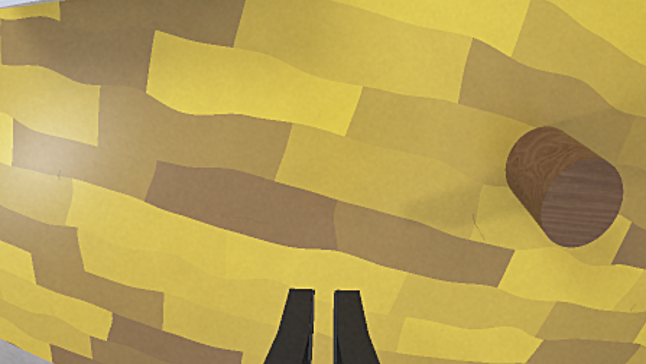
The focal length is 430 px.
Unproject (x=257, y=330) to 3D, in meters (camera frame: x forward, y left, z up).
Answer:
(0.233, 0.037, -0.085)

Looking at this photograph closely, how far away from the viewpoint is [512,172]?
0.179 meters

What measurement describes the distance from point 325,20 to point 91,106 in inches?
4.67

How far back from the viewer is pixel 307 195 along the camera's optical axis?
0.649 ft

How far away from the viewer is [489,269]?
0.210m

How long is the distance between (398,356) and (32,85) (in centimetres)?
25.3

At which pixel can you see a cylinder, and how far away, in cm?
(564, 187), 14.4 cm

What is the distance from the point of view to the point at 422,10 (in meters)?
0.162

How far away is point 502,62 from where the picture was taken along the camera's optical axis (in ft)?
0.552

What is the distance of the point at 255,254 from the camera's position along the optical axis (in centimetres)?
21.2

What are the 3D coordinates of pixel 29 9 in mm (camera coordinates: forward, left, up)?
(166, 146, 86)

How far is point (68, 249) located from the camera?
0.220 m

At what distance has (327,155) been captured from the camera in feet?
0.622
